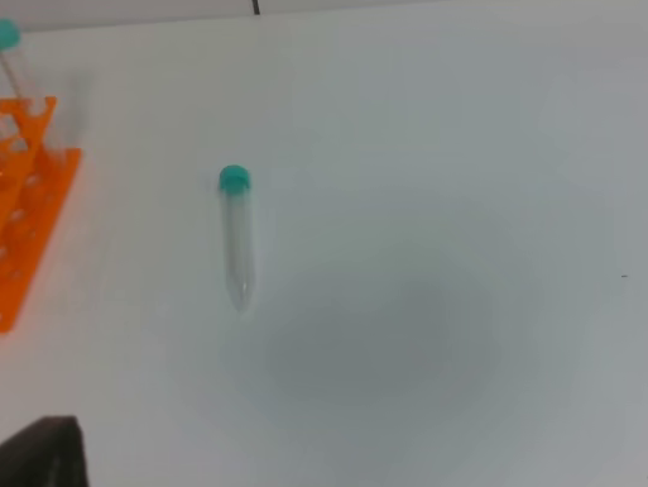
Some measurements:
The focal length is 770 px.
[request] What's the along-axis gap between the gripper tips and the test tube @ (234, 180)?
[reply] ~42.2 cm
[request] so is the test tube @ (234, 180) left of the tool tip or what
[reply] Yes
